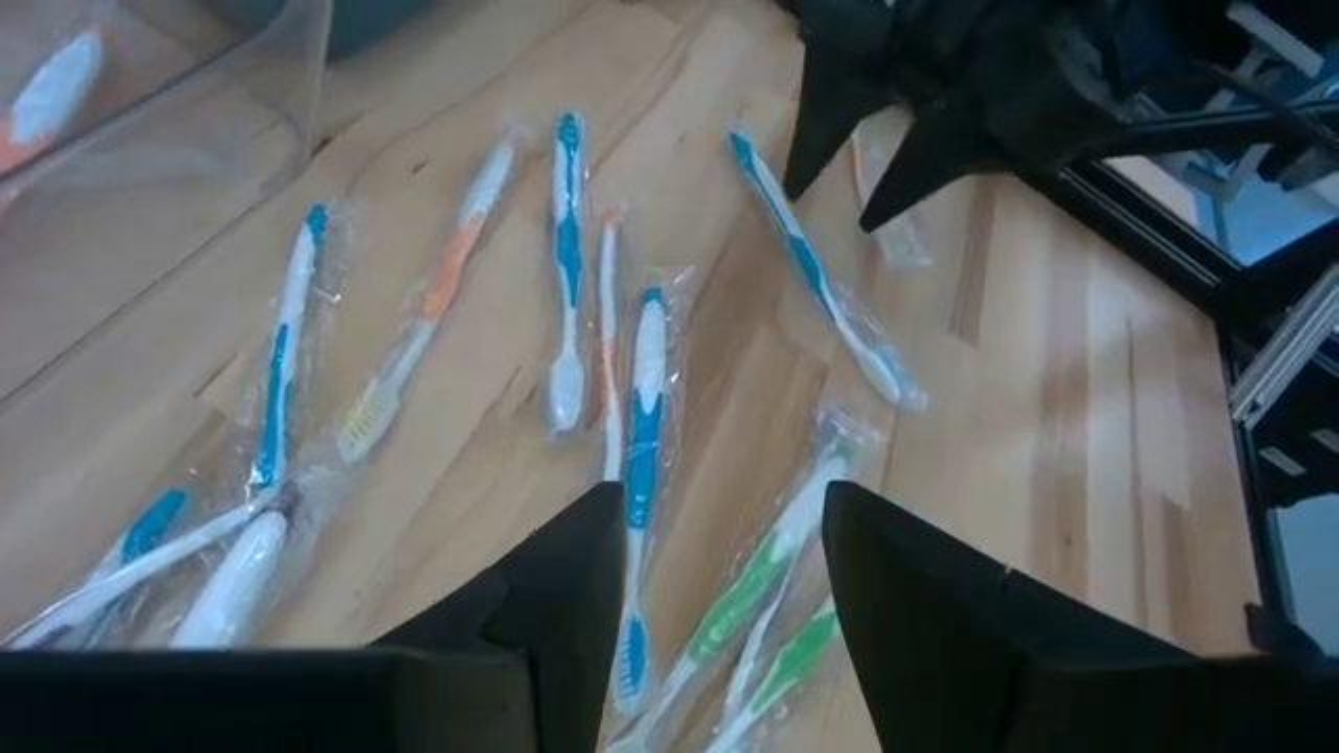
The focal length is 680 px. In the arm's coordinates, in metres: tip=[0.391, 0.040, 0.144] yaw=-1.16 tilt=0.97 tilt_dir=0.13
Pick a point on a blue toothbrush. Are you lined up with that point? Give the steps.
Blue toothbrush: pixel (645, 448)
Going straight down, the gripper lands at: (534, 664)
Gap right in the image ≈ 0.036 m
Gap up in the image ≈ 0.086 m
Image right, in the arm's axes = (cos(yaw), sin(yaw)) = (cos(-1.16), sin(-1.16)) = (0.399, -0.917)
Image up, in the arm's axes = (-sin(yaw), cos(yaw)) = (0.917, 0.399)
Move = gap right × image right + gap up × image up = 0.036 × (0.399, -0.917) + 0.086 × (0.917, 0.399) = (0.093, 0.001) m
Goal = tip + move = (0.391, 0.040) + (0.093, 0.001) = (0.484, 0.041) m
Length of the move = √(0.093² + 0.001²) = 0.093 m
Lined up (within 0.02 m)? 0.093 ≥ 0.02, so no
